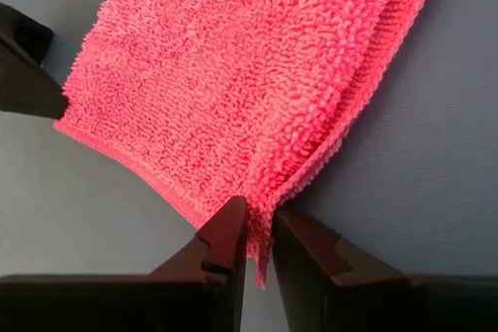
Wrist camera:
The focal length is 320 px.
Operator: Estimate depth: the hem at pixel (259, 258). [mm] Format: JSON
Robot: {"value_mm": 106}
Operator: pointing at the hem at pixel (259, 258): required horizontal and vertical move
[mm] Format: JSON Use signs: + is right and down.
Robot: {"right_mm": 1, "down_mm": 13}
